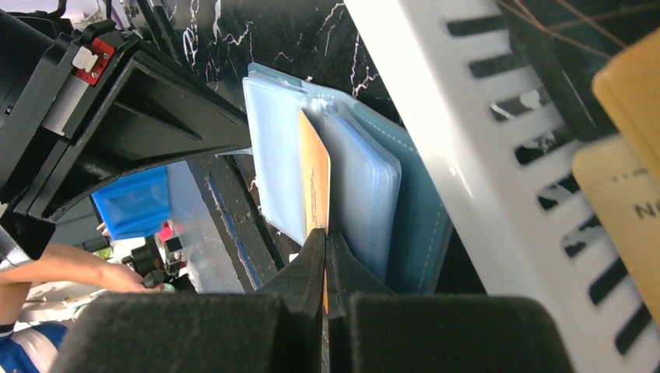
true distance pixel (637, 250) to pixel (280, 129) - 6 inches
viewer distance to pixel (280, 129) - 7 inches
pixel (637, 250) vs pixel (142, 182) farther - pixel (142, 182)
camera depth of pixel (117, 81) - 6 inches
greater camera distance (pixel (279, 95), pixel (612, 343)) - pixel (279, 95)
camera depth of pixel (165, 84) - 7 inches
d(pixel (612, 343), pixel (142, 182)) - 24 inches
